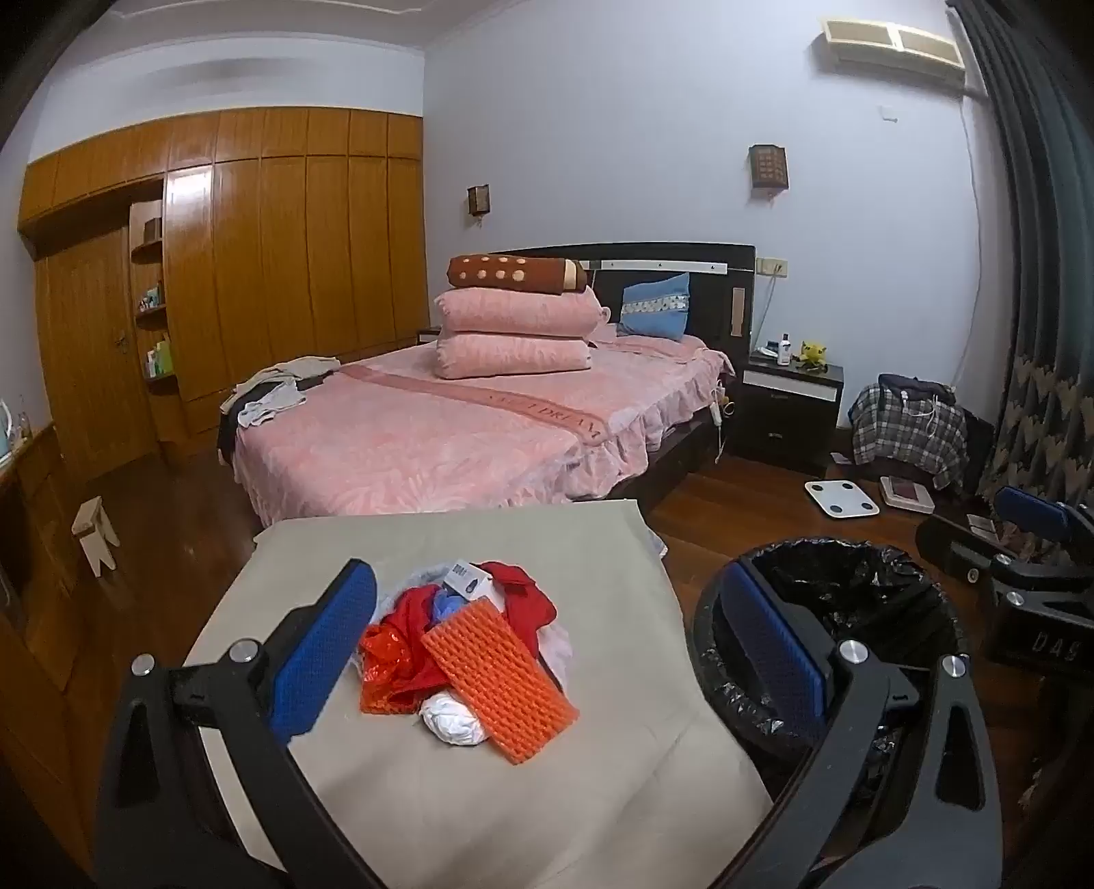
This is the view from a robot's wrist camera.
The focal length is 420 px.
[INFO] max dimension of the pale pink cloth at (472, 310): 61 centimeters
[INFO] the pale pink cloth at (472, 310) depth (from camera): 149 centimeters
